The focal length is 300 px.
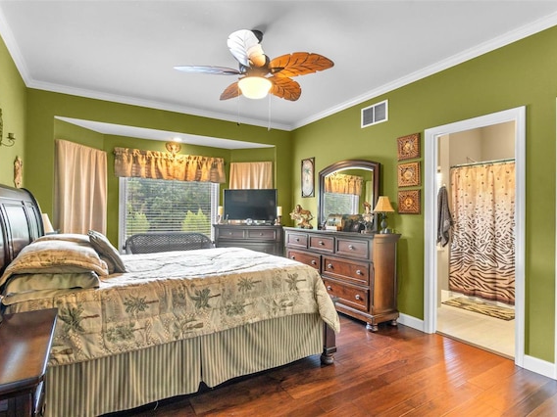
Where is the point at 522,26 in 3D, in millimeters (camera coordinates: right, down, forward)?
(2037, -1523, 2567)

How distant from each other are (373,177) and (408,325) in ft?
5.97

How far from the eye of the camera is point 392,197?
374 cm

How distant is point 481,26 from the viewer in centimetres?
257

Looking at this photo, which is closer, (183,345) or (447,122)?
(183,345)

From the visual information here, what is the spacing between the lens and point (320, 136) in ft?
16.2

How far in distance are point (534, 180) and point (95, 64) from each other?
4.32 metres

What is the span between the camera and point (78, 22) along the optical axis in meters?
2.48

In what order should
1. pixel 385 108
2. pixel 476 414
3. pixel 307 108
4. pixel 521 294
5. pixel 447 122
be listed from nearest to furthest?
pixel 476 414, pixel 521 294, pixel 447 122, pixel 385 108, pixel 307 108

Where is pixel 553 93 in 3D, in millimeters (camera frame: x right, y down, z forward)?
(2183, -916, 2441)

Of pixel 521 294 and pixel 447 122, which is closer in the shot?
pixel 521 294

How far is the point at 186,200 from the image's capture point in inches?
208

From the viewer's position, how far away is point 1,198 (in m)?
2.01

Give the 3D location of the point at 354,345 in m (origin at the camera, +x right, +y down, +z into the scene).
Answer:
(0.74, 1.34, 2.99)

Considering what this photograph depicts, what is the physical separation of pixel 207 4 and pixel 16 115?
2.42 metres

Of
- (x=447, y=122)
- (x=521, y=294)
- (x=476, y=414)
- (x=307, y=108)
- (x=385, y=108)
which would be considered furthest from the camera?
(x=307, y=108)

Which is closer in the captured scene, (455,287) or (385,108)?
(385,108)

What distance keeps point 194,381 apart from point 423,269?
2.58m

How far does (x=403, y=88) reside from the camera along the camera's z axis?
3625mm

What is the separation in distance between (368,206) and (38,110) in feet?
14.0

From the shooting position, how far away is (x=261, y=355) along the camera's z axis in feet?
7.68

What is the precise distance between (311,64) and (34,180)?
3.58 metres

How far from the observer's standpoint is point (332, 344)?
104 inches
